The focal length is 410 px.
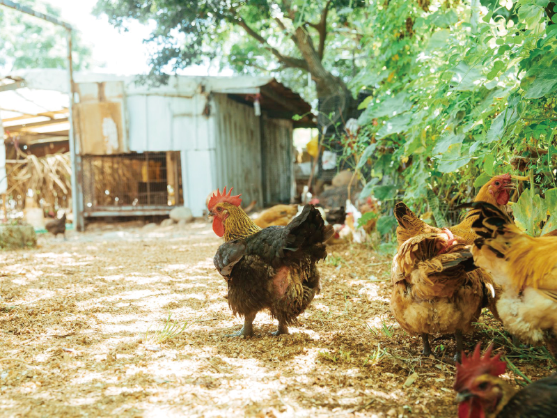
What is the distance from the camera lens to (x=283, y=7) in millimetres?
13383

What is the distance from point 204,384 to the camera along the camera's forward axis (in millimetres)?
2256

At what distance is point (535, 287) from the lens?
6.69 ft

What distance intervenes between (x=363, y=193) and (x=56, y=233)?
7.48 meters

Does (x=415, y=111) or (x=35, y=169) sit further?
(x=35, y=169)

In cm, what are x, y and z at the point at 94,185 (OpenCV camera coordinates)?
(-589, -75, 1326)

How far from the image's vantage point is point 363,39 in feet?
22.7

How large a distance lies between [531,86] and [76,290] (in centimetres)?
453

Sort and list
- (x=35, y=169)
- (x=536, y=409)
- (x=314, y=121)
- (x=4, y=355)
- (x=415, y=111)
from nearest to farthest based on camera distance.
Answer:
1. (x=536, y=409)
2. (x=4, y=355)
3. (x=415, y=111)
4. (x=35, y=169)
5. (x=314, y=121)

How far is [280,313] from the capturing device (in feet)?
10.2

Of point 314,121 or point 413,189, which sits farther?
point 314,121

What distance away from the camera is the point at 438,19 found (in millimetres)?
4070

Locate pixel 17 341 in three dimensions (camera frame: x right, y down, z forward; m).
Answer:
(-1.86, 0.94, 2.95)

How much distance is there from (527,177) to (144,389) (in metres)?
2.71

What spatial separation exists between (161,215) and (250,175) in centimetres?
397

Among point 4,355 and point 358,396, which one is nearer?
point 358,396

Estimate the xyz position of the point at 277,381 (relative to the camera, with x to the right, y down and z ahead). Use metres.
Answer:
(-0.01, 0.96, 2.32)

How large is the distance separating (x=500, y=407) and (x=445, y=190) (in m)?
3.93

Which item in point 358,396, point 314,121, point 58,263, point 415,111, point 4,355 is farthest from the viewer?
point 314,121

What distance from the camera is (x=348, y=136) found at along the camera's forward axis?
730 centimetres

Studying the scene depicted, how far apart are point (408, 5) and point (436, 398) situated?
4.27m

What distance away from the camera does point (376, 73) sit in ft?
19.1

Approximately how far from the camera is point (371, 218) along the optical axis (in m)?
6.10
